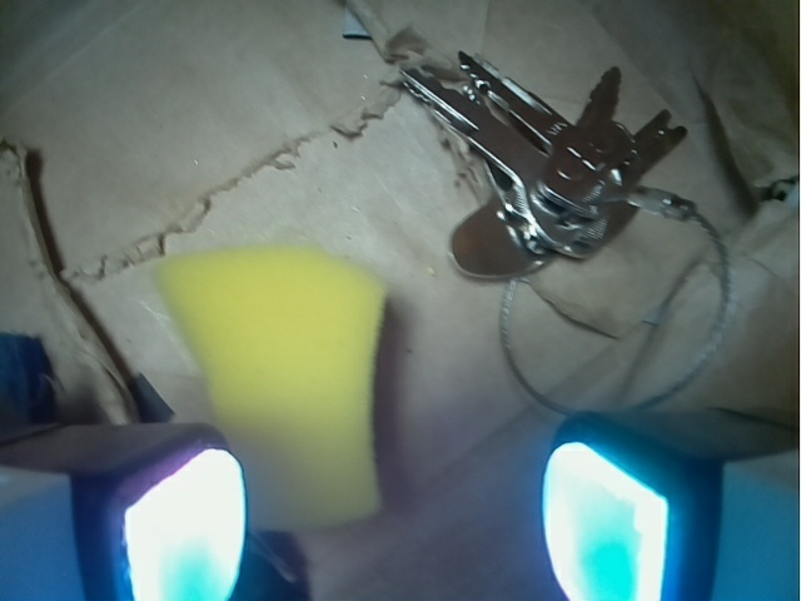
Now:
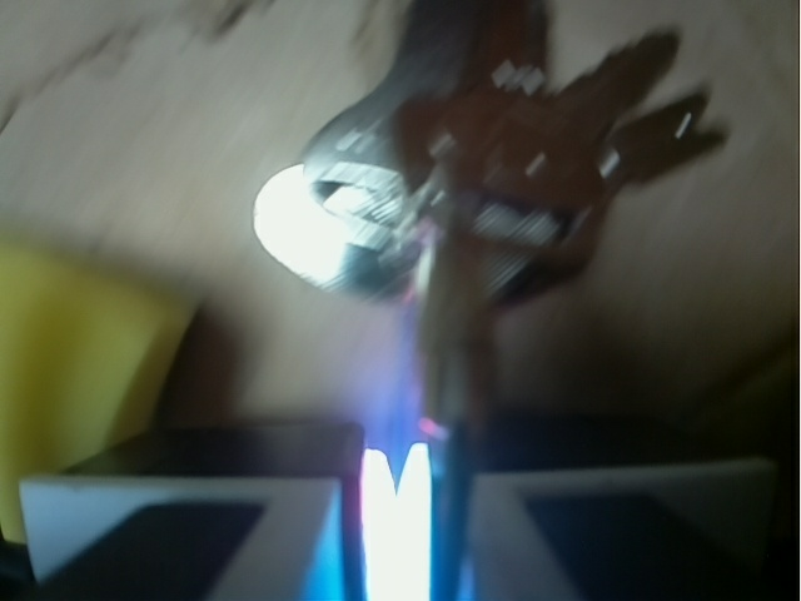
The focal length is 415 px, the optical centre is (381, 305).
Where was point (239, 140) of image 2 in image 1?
[381, 196]
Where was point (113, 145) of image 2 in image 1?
[296, 213]
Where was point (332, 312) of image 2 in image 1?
[460, 287]
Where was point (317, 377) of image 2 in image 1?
[460, 332]
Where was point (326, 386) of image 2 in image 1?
[467, 336]
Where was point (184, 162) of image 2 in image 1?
[348, 215]
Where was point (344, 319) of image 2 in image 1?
[469, 290]
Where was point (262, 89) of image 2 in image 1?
[389, 164]
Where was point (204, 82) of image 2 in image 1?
[352, 165]
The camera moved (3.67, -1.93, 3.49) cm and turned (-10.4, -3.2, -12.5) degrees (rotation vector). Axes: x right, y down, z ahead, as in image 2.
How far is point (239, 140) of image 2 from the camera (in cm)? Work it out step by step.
Match in image 1: (381, 196)
Lens distortion: small
Without the rotation = (381, 196) rotated by (10.4, 3.2, 12.5) degrees = (439, 116)
Disparity in x = 439 - 239 = 200 px
Pixels from centre = 439 - 381 = 58 px
Depth = (focal length * move right - pixels from centre * move ahead) / disparity = (415 * 3.67 - 58 * 3.49) / 200 = (1523.05 - 202.42) / 200 = 1320.63 / 200 = 6.6 cm
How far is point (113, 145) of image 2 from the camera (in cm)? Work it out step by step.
Match in image 1: (296, 213)
Lens distortion: too large to triangulate
Estimated depth ~ 6.6 cm
